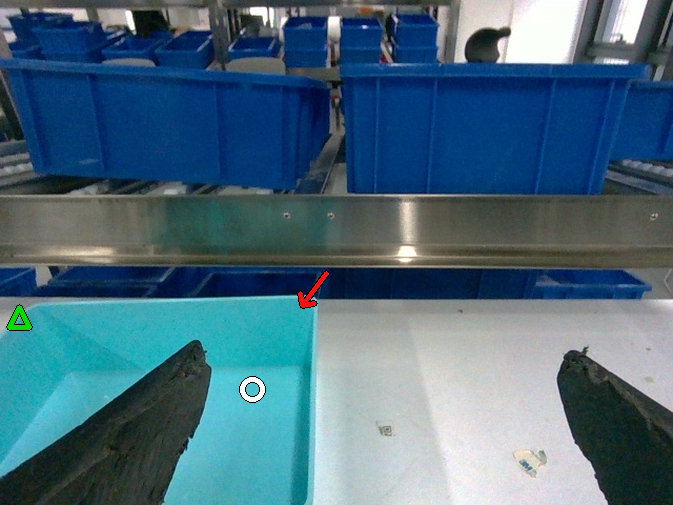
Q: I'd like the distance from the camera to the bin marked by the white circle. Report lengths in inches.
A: 18.5 inches.
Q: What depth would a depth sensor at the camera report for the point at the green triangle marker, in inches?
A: 17.7 inches.
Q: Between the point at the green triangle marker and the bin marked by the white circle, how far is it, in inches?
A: 10.3 inches.
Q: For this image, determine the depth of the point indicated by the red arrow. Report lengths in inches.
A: 19.7 inches.
